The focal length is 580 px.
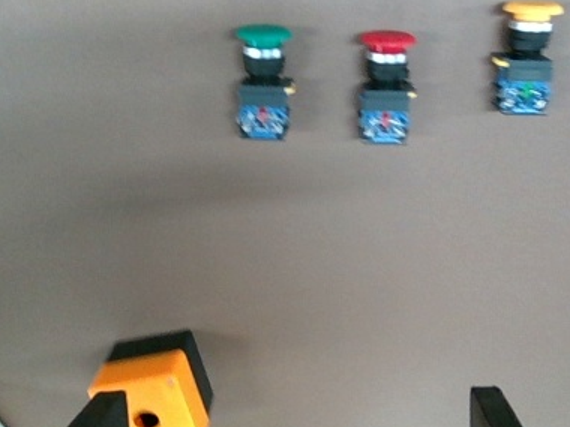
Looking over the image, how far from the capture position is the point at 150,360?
0.49m

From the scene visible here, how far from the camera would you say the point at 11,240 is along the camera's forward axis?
49.1 cm

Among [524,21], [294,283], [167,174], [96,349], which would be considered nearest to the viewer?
[524,21]

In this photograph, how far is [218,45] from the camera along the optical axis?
421 mm

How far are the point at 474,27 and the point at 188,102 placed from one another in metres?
0.22

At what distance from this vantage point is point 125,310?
51.2cm

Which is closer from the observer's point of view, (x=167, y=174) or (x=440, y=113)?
(x=440, y=113)

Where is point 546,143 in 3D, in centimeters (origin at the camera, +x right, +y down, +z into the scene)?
(20.4, -5.5, 43.3)

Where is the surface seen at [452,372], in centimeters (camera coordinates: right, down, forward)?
(15.2, 14.4, 52.2)

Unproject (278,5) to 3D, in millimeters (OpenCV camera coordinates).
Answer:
(-4, -148, 406)

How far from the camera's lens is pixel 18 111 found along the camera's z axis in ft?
1.47

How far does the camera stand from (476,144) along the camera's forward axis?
0.44m

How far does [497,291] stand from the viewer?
486 mm

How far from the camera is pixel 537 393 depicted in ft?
1.73

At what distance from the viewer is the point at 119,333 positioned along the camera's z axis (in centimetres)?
52.2

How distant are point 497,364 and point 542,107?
0.802 ft

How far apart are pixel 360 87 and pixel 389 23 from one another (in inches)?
1.99

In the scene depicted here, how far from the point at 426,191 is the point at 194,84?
197mm

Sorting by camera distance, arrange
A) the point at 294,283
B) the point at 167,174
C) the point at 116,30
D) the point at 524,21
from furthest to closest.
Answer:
the point at 294,283
the point at 167,174
the point at 116,30
the point at 524,21

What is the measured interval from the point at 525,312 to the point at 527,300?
12 millimetres

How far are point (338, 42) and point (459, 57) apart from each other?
0.09 m

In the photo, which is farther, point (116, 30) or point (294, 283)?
point (294, 283)

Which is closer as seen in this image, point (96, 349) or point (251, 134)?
point (251, 134)
